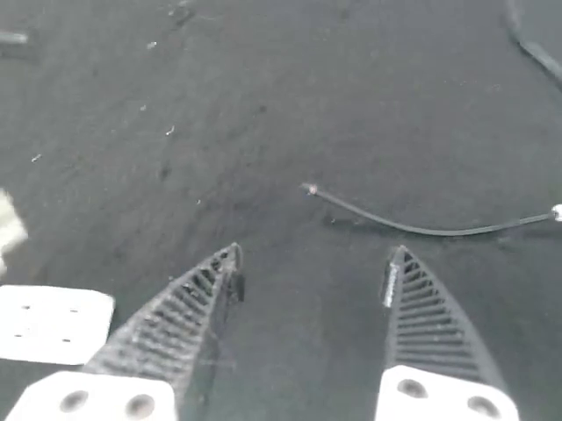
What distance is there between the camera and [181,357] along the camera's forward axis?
0.283 feet

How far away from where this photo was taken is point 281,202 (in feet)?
0.685

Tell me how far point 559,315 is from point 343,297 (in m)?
0.103

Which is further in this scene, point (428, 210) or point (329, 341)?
point (428, 210)

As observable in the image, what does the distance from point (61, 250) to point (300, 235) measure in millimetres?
120

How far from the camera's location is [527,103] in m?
0.228

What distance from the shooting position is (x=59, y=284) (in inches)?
7.67

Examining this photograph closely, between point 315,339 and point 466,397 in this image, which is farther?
point 315,339

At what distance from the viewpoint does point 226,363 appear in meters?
0.182

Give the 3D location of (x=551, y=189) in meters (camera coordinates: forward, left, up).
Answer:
(0.211, -0.146, 0.008)

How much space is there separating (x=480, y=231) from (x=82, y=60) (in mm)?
244

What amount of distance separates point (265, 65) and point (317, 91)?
0.035 m

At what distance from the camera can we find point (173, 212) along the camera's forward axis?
0.678ft

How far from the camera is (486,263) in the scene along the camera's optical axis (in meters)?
0.198

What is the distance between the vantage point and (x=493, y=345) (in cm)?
18.5

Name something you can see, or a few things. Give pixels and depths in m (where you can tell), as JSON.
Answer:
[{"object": "white slotted block", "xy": [53, 324], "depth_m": 0.172}, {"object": "thin black cable", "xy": [413, 230]}]

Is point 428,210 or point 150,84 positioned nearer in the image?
point 428,210

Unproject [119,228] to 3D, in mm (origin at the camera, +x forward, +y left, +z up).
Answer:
(204, 80, -12)
